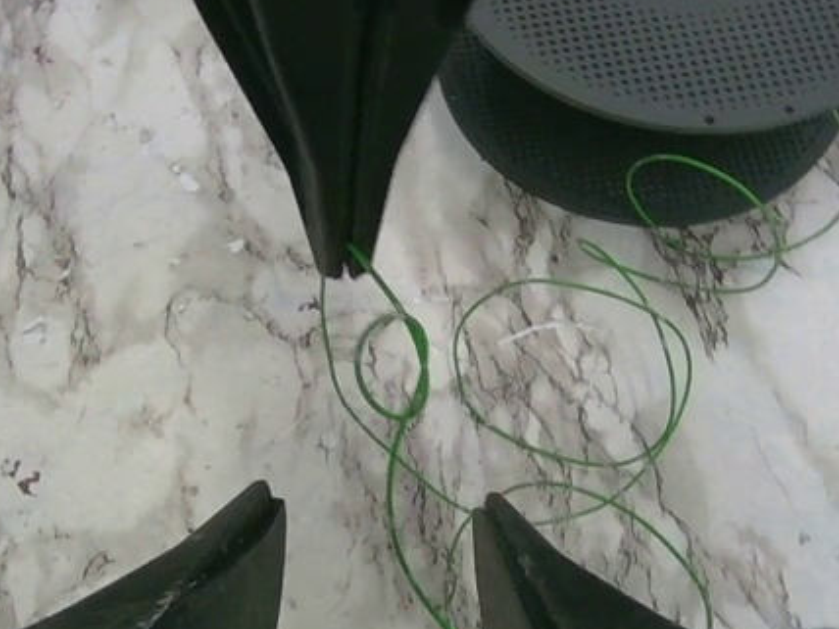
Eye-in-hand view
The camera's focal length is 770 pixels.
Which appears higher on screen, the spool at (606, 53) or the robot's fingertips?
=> In the photo, the spool at (606, 53) appears higher than the robot's fingertips.
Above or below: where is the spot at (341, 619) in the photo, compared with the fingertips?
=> The spot at (341, 619) appears below the fingertips in the photo.
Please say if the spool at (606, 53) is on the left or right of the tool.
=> Right!
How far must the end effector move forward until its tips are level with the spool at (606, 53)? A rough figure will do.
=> I'd say 8 inches.
